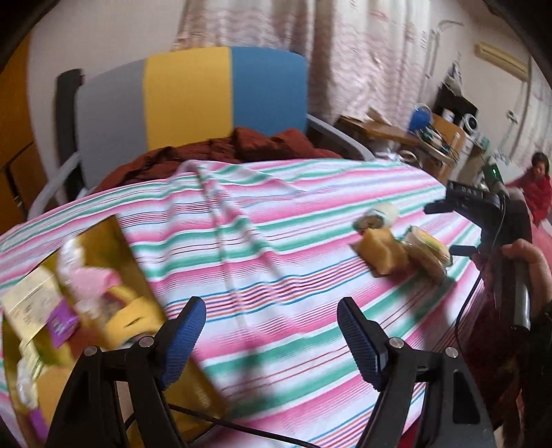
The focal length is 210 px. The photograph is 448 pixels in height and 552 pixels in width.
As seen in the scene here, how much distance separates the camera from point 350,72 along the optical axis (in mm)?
792

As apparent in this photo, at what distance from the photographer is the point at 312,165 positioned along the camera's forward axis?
468 mm

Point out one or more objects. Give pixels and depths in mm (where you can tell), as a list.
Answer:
- gold tray (112, 247): 250 mm
- cream box (30, 303)
- purple packet (62, 326)
- pink roller (93, 281): 179 mm

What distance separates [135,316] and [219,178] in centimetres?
30.0

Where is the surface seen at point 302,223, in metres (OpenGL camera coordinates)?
(0.048, 0.028, -0.330)

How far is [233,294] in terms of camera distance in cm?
22.7

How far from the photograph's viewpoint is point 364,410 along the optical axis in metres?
0.139

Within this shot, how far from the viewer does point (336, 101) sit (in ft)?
2.840

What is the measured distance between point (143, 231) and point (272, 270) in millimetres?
209

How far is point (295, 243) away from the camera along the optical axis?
297mm

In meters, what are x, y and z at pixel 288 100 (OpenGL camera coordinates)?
(0.084, 0.664, -0.844)

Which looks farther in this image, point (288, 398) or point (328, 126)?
point (328, 126)

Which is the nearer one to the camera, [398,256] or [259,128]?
[398,256]

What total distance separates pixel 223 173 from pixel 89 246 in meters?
0.287

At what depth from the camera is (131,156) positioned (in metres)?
0.735

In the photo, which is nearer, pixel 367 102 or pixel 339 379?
pixel 339 379

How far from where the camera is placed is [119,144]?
682 mm

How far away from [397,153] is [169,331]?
132.4 centimetres
